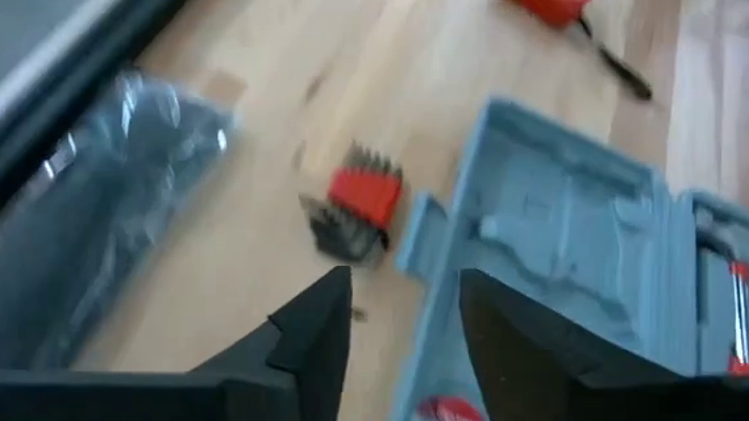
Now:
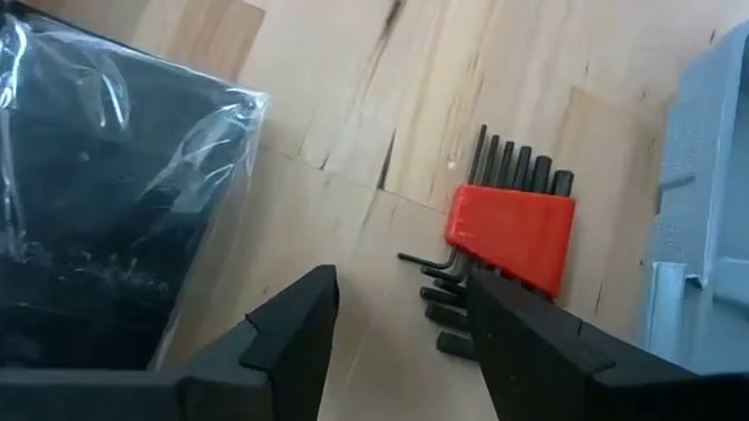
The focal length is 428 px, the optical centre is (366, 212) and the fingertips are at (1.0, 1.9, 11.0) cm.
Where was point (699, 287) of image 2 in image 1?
[446, 217]
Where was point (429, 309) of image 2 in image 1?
[313, 223]
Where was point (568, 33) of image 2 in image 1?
[415, 100]
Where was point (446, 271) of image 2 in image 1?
[325, 206]
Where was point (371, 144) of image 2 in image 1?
[295, 144]
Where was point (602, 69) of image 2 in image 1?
[433, 120]
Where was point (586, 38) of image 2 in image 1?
[425, 105]
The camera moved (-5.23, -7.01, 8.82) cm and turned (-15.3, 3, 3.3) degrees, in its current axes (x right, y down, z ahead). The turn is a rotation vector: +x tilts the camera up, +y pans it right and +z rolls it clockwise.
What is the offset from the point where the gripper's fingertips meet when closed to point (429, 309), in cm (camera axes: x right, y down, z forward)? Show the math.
Match in image 1: (313, 223)
Lens distortion: small
Corrected for the turn = (313, 223) rotated by (15.3, -3, -3.3) degrees = (285, 110)
Shift in y = 110 - 309 = -199 px
Pixels from centre = 110 - 212 = -102 px
Depth = (focal length * move down - pixels from centre * move ahead) / shift = (428 * (-7.01) - (-102) * 8.82) / (-199) = (-3000.28 - (-899.64)) / (-199) = -2100.64 / (-199) = 10.6 cm
Right of the camera = (x - centre x) * depth / focal length = (429 - 366) * 10.6 / 428 = 1.6 cm
Down from the camera = (y - centre y) * depth / focal length = (309 - 212) * 10.6 / 428 = 2.4 cm
From the fingertips = (right, down, depth) - fingertips = (1.6, 2.4, 10.6) - (1.0, 1.9, 11.0) = (0.6, 0.5, -0.4) cm
Between the fingers? yes
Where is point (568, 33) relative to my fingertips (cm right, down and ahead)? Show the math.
Match in image 1: (415, 100)
Lens distortion: small
Corrected for the turn = (415, 100) rotated by (15.3, -3, -3.3) degrees = (386, -36)
Shift in x = 386 - 568 = -182 px
Pixels from centre = 386 - 366 = 20 px
Depth = (focal length * move right - pixels from centre * move ahead) / shift = (428 * (-5.23) - 20 * 8.82) / (-182) = (-2238.44 - 176.4) / (-182) = -2414.84 / (-182) = 13.3 cm
Right of the camera = (x - centre x) * depth / focal length = (568 - 366) * 13.3 / 428 = 6.3 cm
Down from the camera = (y - centre y) * depth / focal length = (33 - 212) * 13.3 / 428 = -5.6 cm
From the fingertips = (right, down, depth) - fingertips = (6.3, -5.6, 13.3) - (1.0, 1.9, 11.0) = (5.3, -7.5, 2.3) cm
Between the fingers? no
